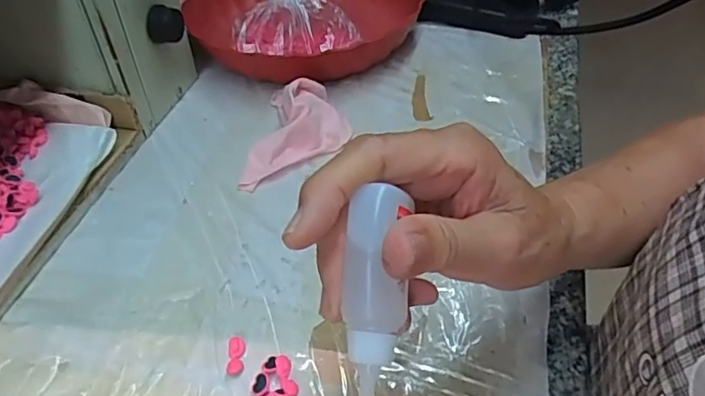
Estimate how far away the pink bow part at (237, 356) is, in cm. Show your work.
Endpoints: (238, 335), (234, 376)
True span ~ 2.4 cm
Span in the image = sqrt((238 - 234)**2 + (376 - 335)**2) = 41 px
Focal length ~ 540 px
Distance from the camera = focal length * true span / span in the image = 540 * 2.4 / 41 = 31.6 cm
